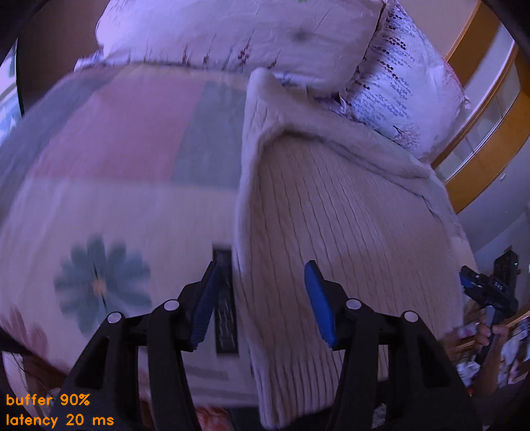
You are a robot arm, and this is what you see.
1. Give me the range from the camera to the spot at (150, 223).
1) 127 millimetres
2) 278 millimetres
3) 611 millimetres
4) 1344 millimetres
1)
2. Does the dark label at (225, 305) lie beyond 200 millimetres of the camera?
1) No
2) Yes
1)
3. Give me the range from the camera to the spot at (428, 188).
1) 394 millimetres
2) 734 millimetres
1)
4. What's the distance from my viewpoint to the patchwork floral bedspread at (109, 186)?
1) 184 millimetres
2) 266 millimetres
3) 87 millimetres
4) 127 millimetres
4)
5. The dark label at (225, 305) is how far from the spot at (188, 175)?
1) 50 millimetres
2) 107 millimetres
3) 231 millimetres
2)
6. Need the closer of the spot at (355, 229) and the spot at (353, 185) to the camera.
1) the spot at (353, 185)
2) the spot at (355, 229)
2)
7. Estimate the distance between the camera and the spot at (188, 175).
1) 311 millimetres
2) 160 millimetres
2)
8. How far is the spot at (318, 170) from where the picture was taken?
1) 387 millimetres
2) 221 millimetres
2)
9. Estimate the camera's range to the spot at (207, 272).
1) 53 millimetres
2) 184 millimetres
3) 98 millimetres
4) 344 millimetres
3)
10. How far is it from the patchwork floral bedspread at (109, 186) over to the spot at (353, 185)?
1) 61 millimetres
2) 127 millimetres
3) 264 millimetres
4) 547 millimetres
3)
